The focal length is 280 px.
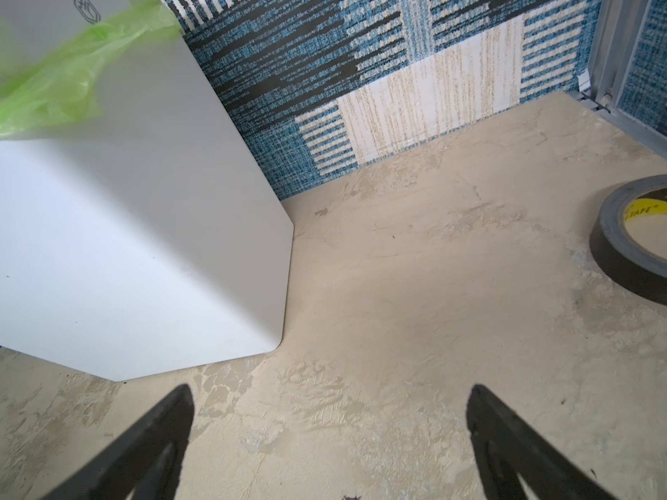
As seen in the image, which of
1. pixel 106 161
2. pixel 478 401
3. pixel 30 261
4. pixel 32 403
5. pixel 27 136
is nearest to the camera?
pixel 478 401

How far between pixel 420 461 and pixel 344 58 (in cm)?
43.0

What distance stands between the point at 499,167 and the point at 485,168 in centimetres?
1.6

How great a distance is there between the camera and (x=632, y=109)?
0.380 meters

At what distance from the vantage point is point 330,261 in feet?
1.211

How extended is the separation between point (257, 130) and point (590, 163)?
1.422 feet

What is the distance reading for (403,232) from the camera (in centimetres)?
35.2

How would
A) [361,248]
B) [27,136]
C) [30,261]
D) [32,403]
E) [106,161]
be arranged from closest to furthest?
[27,136], [106,161], [30,261], [361,248], [32,403]

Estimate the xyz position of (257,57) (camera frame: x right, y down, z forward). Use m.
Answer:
(-0.103, -0.243, 0.376)

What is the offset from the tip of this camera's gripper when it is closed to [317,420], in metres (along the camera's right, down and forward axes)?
(-0.013, 0.097, 0.165)

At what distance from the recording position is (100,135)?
0.162 m

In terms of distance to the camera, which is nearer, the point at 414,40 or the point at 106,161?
the point at 106,161

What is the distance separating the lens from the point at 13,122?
0.126m

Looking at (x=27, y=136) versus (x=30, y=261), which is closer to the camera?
(x=27, y=136)

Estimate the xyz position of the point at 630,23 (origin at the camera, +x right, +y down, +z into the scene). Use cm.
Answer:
(35.3, -25.2, 33.5)

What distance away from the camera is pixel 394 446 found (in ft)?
0.744

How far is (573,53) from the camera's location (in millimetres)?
380

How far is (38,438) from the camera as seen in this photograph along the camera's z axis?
383 mm

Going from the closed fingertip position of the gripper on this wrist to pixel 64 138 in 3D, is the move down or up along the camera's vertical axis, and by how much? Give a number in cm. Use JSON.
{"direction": "up", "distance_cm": 10.4}

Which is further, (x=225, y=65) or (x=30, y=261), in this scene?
(x=225, y=65)

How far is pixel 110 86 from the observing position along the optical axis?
0.569 ft

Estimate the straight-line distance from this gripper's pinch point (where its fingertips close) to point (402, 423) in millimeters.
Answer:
173

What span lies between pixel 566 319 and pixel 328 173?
377mm

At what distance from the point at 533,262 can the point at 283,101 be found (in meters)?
0.372

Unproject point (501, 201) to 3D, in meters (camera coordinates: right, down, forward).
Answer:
(0.193, -0.052, 0.325)

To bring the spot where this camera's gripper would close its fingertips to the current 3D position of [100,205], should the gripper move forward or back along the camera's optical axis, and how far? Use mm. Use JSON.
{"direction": "forward", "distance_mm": 67}

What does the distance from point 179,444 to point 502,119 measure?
19.21 inches
